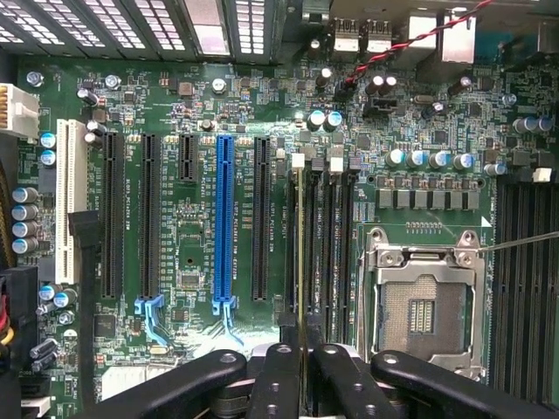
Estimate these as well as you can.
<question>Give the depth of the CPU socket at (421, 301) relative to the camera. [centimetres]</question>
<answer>20.1 centimetres</answer>
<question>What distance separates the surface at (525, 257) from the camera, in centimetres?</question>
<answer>20.4 centimetres</answer>
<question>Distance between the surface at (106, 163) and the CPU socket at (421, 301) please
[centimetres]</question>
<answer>19.4 centimetres</answer>
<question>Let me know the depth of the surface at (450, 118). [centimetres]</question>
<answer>20.2 centimetres</answer>
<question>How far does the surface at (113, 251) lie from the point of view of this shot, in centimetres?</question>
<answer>18.6 centimetres</answer>
